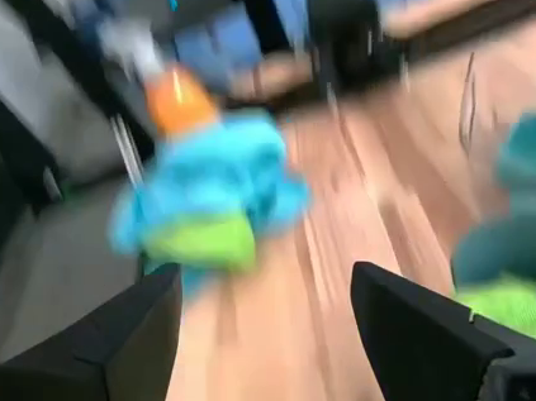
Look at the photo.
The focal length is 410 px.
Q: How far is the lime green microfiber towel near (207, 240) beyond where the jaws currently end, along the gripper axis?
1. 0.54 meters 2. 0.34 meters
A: 2. 0.34 meters
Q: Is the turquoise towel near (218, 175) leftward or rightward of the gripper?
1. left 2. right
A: 1. left
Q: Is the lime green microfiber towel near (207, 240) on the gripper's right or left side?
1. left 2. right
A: 1. left
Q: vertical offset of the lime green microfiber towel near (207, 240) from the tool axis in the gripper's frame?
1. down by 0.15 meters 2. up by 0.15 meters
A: 1. down by 0.15 meters
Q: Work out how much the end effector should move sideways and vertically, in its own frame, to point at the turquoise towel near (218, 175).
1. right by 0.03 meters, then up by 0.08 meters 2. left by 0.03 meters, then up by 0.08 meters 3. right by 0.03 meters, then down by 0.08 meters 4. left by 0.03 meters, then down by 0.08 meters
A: 4. left by 0.03 meters, then down by 0.08 meters
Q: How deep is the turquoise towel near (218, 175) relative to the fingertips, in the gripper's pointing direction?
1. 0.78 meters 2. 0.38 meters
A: 2. 0.38 meters
